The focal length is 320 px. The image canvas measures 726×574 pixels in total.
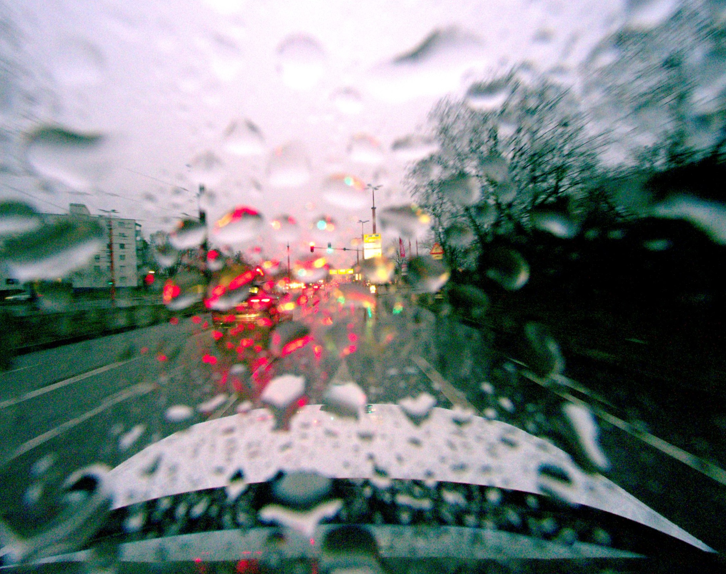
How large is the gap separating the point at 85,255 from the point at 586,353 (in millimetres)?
94842

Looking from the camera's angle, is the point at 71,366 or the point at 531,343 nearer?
the point at 71,366

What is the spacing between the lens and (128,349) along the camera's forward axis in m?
7.48

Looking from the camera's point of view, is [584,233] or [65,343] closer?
[65,343]

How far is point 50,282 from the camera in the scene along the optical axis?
70254 mm

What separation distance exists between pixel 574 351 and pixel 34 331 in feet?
49.1

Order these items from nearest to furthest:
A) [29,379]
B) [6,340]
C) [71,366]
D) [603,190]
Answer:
[29,379] → [71,366] → [6,340] → [603,190]

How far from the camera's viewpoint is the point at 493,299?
17.2 metres

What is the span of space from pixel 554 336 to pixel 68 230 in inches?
3911

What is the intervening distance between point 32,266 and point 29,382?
94.2 meters

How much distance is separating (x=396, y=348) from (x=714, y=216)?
94.4ft

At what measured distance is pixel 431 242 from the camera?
19897 millimetres

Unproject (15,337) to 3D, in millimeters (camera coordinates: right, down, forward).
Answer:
(-9736, 1383, 8456)

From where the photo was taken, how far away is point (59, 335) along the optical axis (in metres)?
8.39

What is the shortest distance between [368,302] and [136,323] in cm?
2664

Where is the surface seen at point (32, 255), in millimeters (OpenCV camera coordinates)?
(-75110, -7066, 68664)

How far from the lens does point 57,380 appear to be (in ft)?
17.0

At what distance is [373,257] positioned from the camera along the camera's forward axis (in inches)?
1500

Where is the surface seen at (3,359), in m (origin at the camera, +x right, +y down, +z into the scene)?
(-7.65, 1.53, 6.42)

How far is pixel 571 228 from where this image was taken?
50.6 ft

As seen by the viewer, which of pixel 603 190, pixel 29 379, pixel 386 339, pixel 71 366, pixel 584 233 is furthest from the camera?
pixel 386 339

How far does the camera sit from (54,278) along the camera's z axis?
70621mm

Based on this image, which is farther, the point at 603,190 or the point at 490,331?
the point at 603,190
